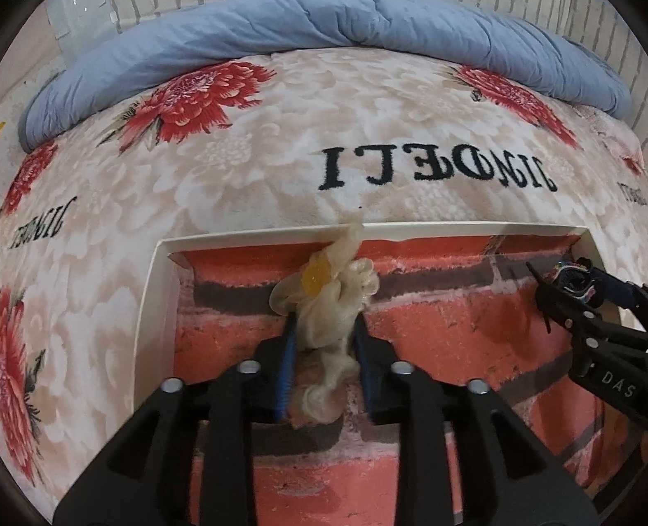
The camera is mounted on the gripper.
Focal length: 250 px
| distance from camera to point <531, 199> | 7.1 in |
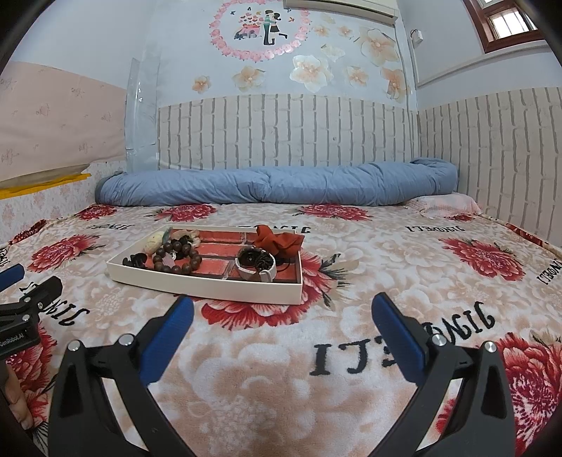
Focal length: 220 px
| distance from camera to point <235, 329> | 9.1 in |
